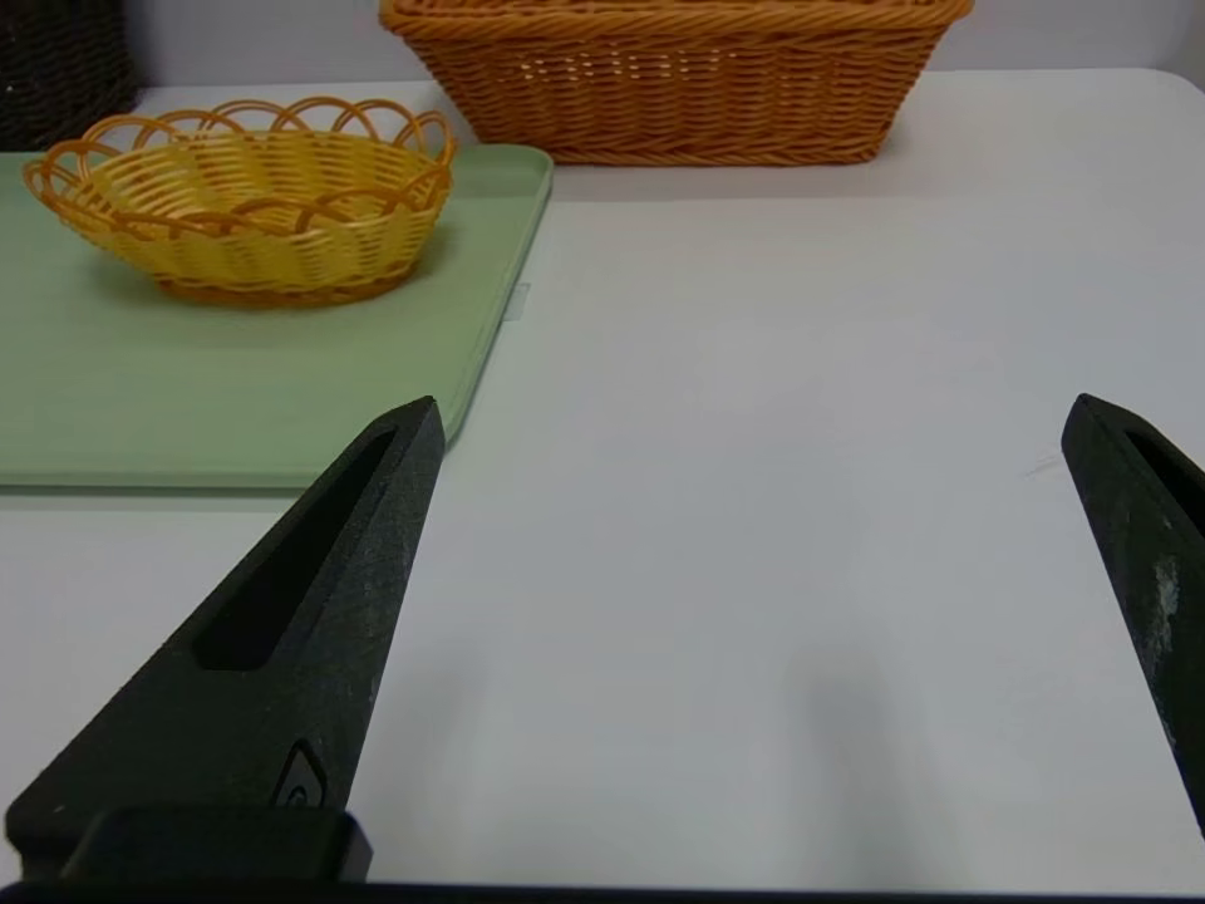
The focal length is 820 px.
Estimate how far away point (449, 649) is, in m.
0.22
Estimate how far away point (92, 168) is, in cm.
37.1
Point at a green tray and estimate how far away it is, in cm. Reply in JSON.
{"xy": [57, 381], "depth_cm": 31.7}
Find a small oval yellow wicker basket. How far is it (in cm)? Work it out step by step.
Position in the image: (308, 217)
Endpoints: (42, 201), (443, 201)
Span in pixels = 443 - 42 = 401 px
True span ≈ 15.6 cm
Distance from the camera = focal length × true span / span in pixels = 820 × 15.6 / 401 = 31.9 cm
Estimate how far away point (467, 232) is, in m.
0.40
